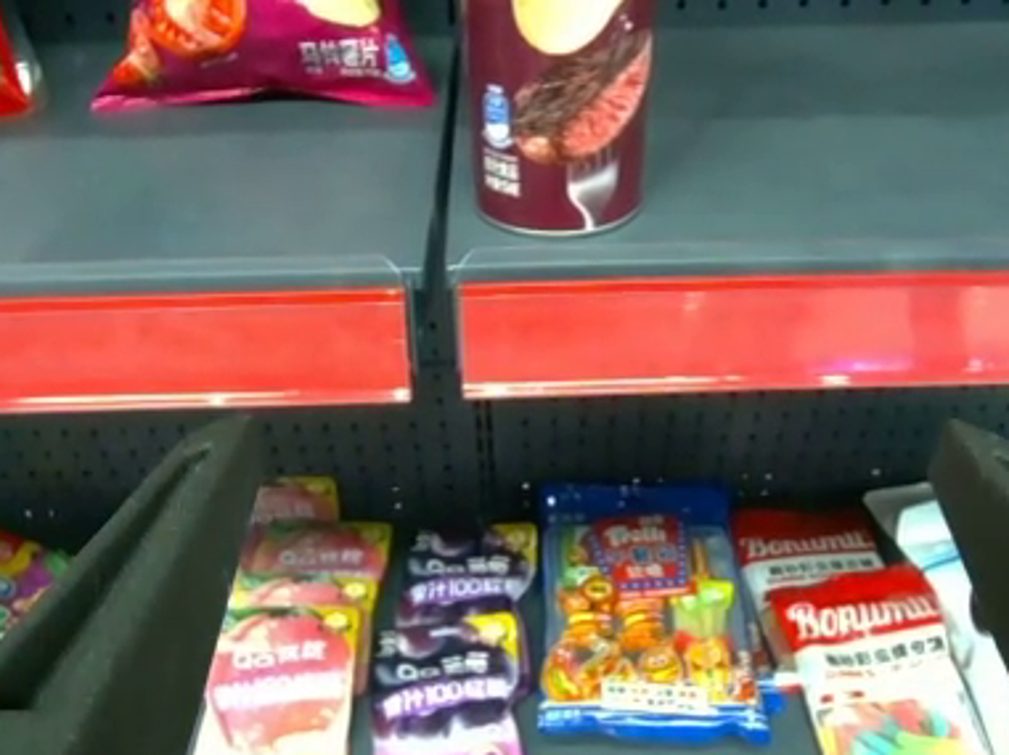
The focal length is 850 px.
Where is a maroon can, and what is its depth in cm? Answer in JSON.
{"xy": [557, 46], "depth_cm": 27.3}
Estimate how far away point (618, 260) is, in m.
0.295
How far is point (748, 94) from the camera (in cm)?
42.6
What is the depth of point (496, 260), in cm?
30.0
